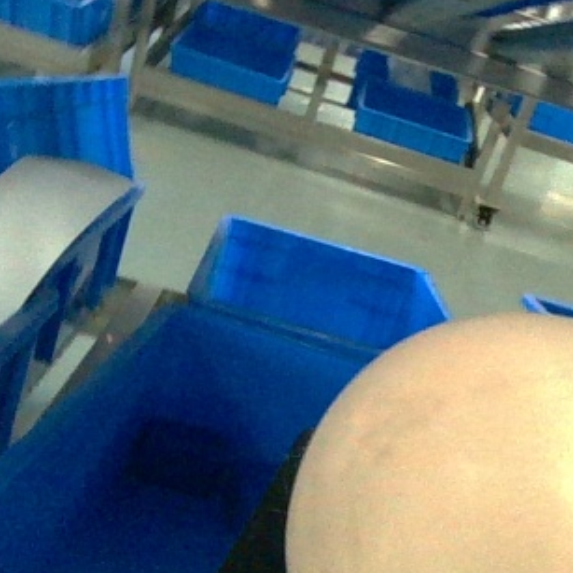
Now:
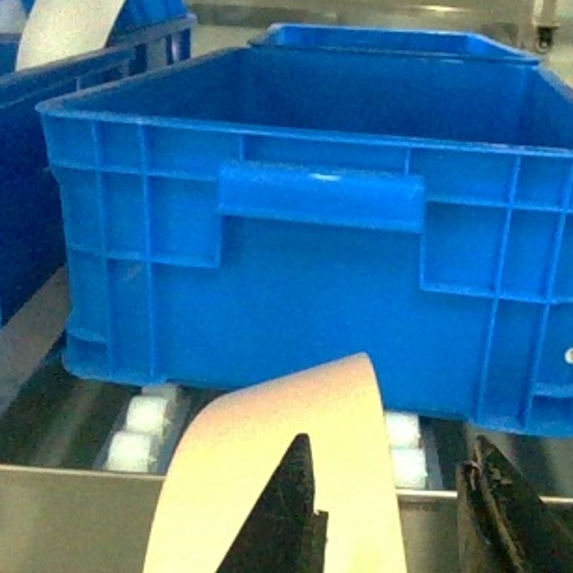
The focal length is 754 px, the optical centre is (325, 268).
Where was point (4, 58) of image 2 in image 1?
out of view
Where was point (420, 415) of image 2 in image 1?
out of view
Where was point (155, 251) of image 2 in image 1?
out of view
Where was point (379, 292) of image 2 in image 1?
out of view
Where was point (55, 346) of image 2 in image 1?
out of view
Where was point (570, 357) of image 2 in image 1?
out of view
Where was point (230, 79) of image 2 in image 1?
[157, 352]
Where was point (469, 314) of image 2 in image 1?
out of view
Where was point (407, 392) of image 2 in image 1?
out of view
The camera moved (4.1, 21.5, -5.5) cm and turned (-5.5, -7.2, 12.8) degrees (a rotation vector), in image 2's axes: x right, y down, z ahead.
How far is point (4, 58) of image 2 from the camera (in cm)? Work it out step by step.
Same point in image 1: out of view, so can't triangulate
Depth ≈ 72.5 cm
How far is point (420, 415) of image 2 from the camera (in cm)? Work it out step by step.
Same point in image 1: out of view, so can't triangulate
Depth ≈ 44.3 cm
